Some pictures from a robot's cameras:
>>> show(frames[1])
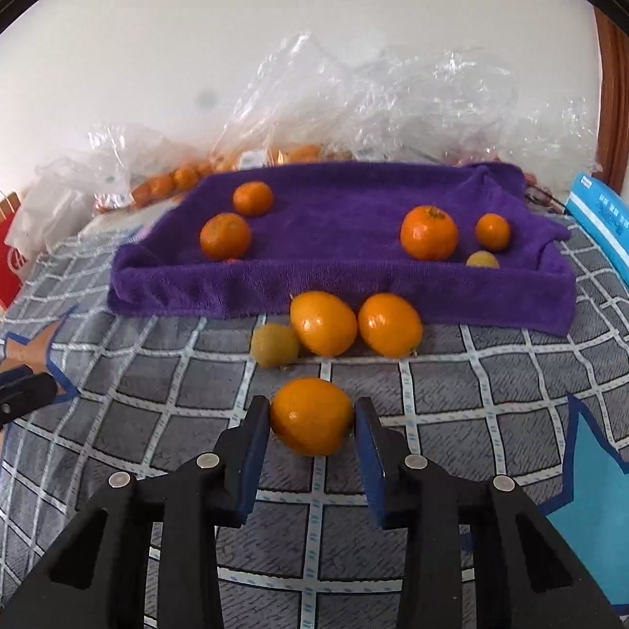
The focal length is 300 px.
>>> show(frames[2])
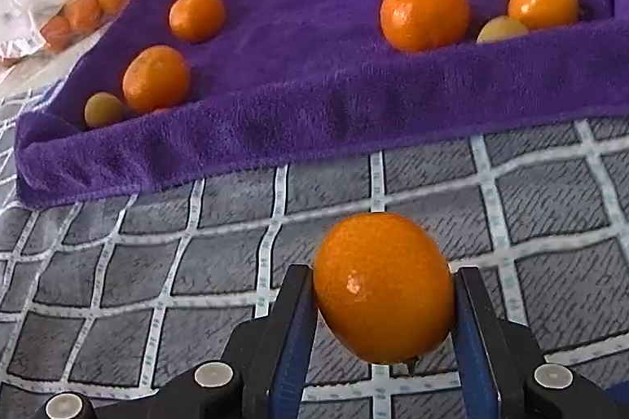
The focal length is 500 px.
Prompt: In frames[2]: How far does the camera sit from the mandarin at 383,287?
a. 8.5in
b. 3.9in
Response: b.

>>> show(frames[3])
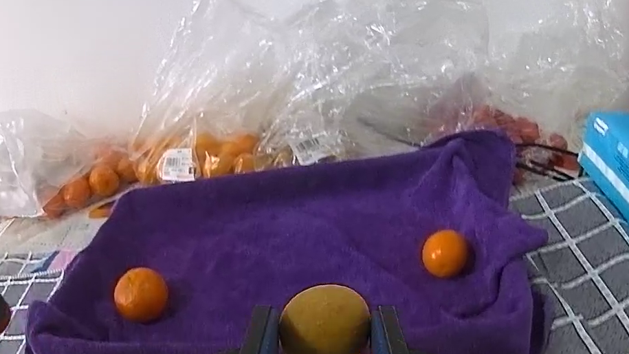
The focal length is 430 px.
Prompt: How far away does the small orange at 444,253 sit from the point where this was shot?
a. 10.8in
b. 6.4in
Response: a.

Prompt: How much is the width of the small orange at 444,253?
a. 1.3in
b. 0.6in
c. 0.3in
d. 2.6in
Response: a.

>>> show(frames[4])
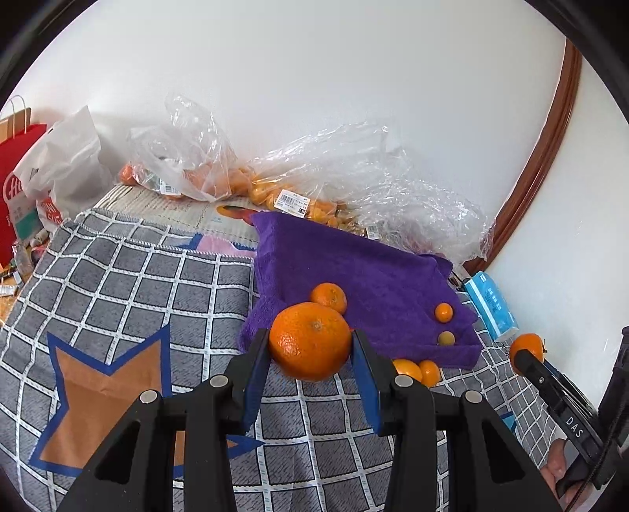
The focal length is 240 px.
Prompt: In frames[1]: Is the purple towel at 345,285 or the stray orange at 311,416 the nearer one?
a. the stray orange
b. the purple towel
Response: a.

